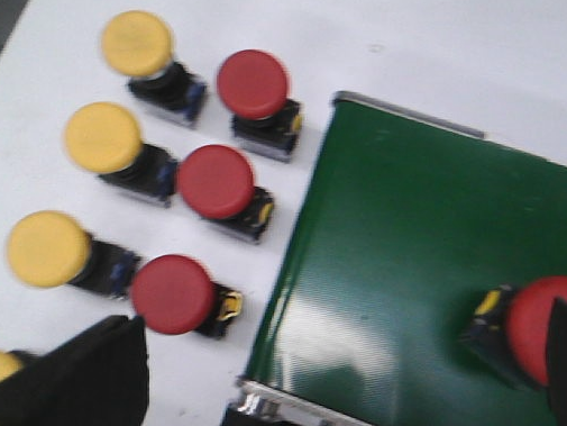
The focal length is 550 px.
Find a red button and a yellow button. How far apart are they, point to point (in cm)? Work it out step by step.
Red button: at (173, 290), depth ≈ 25.5 cm
Yellow button: at (48, 245), depth ≈ 26.2 cm
Gap across the image ≈ 6.4 cm
Depth gap = 26.2 − 25.5 = 0.7 cm
Total distance = √(gap across the image² + depth gap²) = √(6.4² + 0.7²) = 6.4 cm
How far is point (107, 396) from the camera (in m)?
0.083
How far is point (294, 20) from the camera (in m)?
0.370
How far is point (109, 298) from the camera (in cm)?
32.9
